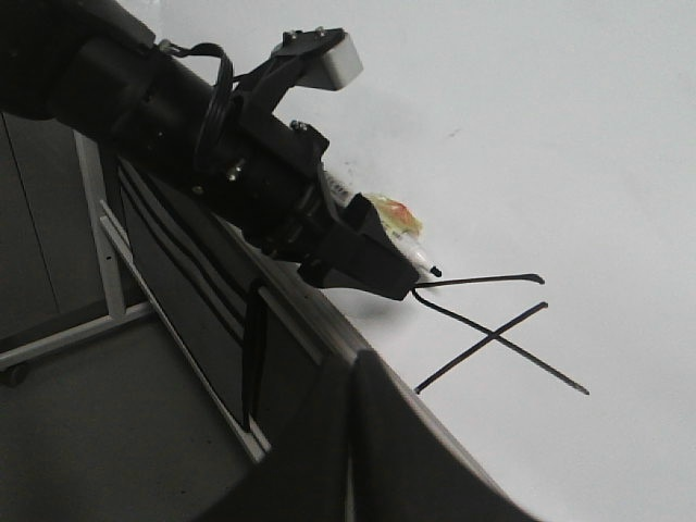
In terms of distance to the camera, between point (100, 269) and point (34, 48) the larger belongs to point (100, 269).
The Euclidean distance from point (75, 470) to point (476, 152) measures 1.14 m.
The distance between the lens and point (119, 46) is 0.22 m.
Point (476, 152) appears at a camera distance of 0.36 m.
The camera depth at point (75, 470) is 1.12 m.
The camera is separated from point (414, 501) by 0.06 m.
